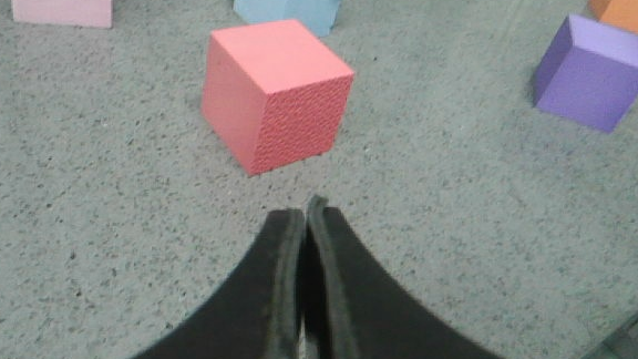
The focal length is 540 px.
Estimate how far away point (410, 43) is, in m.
0.48
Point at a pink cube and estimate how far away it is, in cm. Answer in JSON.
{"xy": [276, 86], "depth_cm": 27.9}
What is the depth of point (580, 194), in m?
0.36
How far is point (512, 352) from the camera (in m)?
0.26
